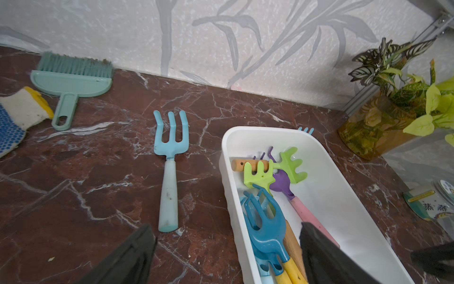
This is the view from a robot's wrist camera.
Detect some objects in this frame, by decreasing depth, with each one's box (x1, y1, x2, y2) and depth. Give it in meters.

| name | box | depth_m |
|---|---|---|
| amber glass vase | [338, 92, 416, 160] | 0.486 |
| green leafy plant | [349, 37, 436, 95] | 0.421 |
| green hand rake | [274, 147, 308, 183] | 0.374 |
| white plastic bin | [219, 126, 414, 284] | 0.341 |
| purple pink garden tool | [267, 146, 340, 247] | 0.337 |
| green hand brush | [30, 52, 114, 131] | 0.312 |
| blue hand rake | [243, 184, 307, 284] | 0.241 |
| blue hand rake | [240, 196, 284, 284] | 0.233 |
| light blue hand fork | [153, 110, 189, 232] | 0.214 |

